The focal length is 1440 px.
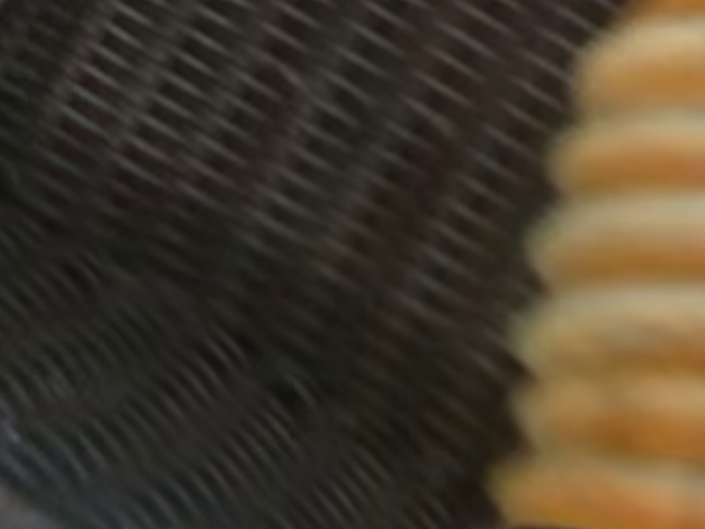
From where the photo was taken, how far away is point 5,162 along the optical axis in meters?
0.38

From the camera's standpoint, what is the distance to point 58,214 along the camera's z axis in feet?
1.21

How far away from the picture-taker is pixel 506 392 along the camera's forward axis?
32.6 centimetres

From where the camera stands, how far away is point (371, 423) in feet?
1.10

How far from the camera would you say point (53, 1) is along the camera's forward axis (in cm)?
37.5
